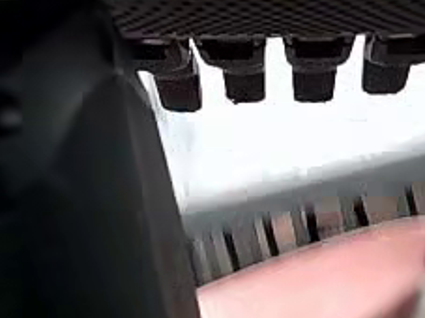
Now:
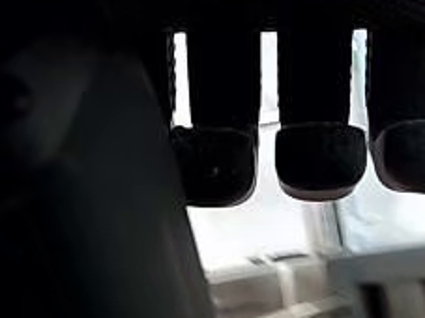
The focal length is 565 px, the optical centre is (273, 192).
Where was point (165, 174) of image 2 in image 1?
on the gripper
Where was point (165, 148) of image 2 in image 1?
on the gripper
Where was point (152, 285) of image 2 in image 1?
on the gripper
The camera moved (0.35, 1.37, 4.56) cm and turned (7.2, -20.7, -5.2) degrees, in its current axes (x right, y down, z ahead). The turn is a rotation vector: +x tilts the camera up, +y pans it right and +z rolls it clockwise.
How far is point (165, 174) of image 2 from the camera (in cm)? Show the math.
Match in image 1: it moves with the camera, so can't triangulate
Depth by eye ≈ 6.3 cm
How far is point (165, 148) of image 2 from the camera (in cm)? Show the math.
Match in image 1: it moves with the camera, so can't triangulate
Depth by eye ≈ 6.5 cm
